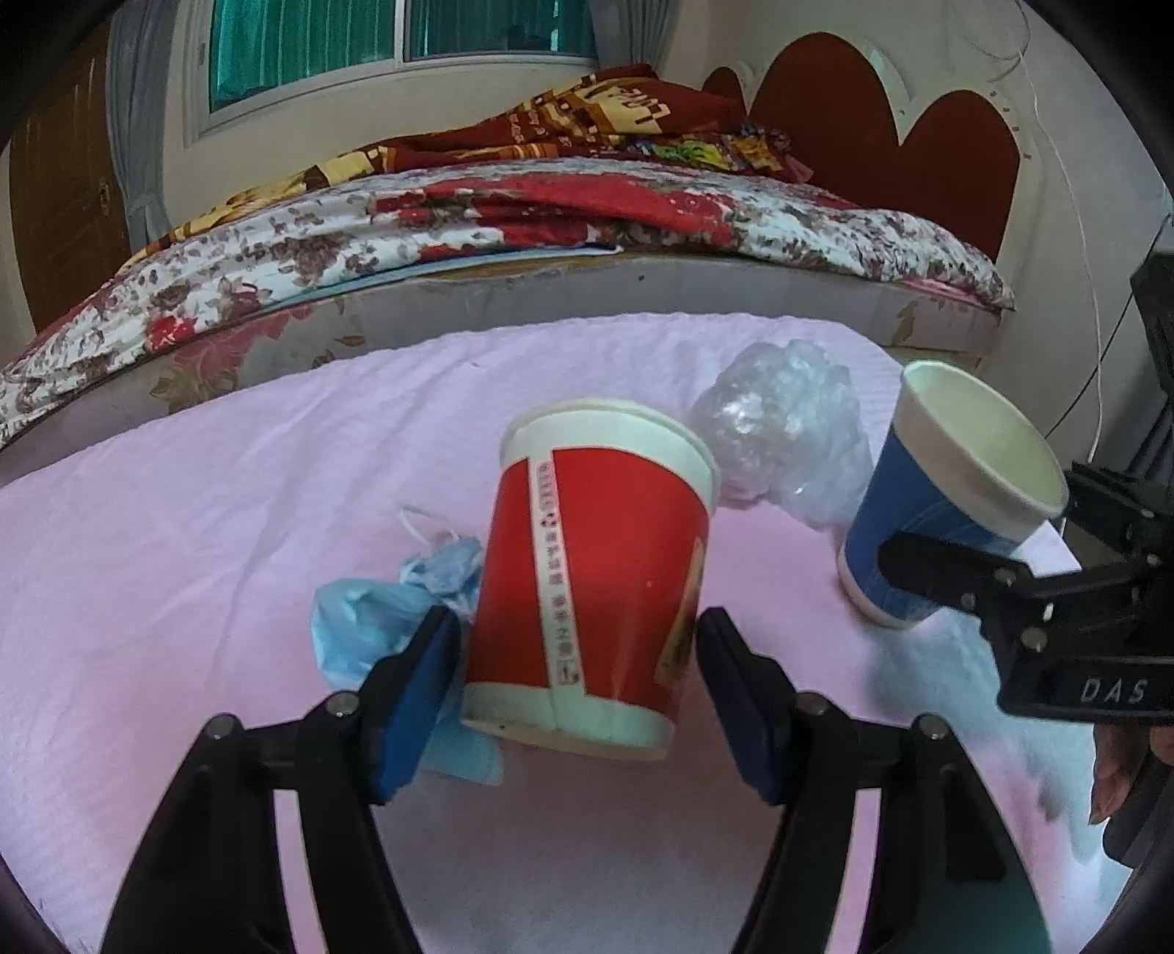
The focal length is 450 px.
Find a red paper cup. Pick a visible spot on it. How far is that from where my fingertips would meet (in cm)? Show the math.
Where the fingertips would meet: pixel (573, 617), depth ≈ 13.1 cm
Red paper cup: pixel (594, 579), depth ≈ 9.2 cm
Forward = object depth - fingertip depth = 9.2 - 13.1 = -3.9 cm
Right of the fingertips ≈ 0.4 cm
Down from the fingertips ≈ -1.8 cm
Distance = √(forward² + right² + down²) = √((-3.9)² + 0.4² + (-1.8)²) = 4.3 cm
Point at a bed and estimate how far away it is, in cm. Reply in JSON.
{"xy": [513, 249], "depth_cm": 32.4}
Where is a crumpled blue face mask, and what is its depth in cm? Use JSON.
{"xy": [382, 609], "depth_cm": 10.2}
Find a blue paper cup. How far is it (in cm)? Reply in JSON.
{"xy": [932, 500], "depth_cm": 10.2}
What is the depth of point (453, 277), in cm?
31.3
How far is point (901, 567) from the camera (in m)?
0.110
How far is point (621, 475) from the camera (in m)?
0.104
